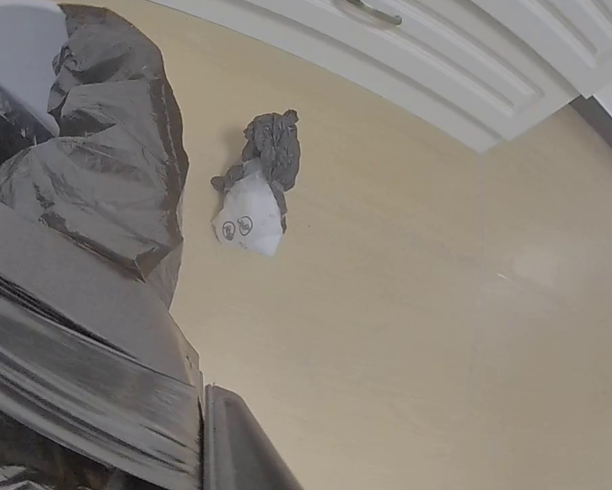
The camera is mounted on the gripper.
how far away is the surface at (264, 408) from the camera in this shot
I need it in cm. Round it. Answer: It's roughly 44 centimetres from the lens.
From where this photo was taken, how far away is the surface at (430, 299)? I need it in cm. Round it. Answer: About 60 centimetres from the camera.
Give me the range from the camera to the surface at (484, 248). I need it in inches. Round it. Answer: About 28 inches.
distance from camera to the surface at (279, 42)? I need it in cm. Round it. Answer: I'd say 59 centimetres.
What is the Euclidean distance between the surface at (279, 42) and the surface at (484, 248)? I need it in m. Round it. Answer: The distance is about 0.56 metres.
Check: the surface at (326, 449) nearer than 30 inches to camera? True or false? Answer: True
